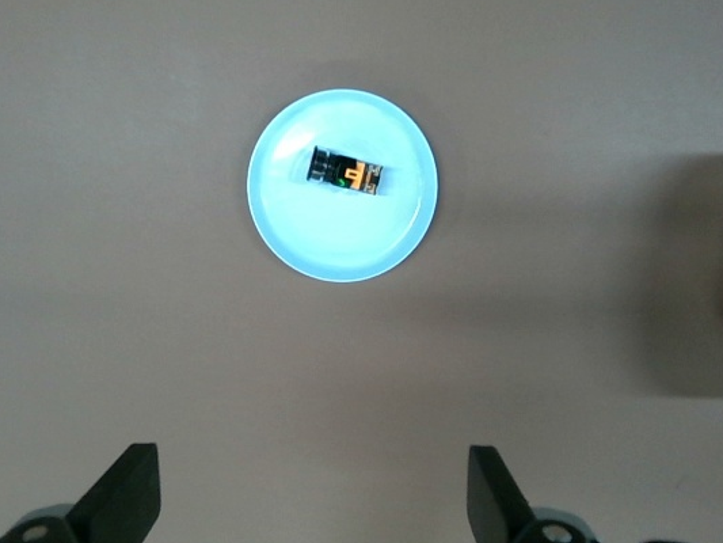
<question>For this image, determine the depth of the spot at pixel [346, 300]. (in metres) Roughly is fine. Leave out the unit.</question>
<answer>0.55</answer>
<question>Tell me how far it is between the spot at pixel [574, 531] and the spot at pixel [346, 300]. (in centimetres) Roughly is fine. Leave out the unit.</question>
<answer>45</answer>
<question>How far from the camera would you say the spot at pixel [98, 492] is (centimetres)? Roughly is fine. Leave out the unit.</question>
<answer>12</answer>
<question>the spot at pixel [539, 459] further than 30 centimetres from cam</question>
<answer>Yes</answer>
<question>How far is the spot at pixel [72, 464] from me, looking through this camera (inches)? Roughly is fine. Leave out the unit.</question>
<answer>23</answer>
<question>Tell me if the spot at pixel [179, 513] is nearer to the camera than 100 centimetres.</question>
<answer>Yes</answer>
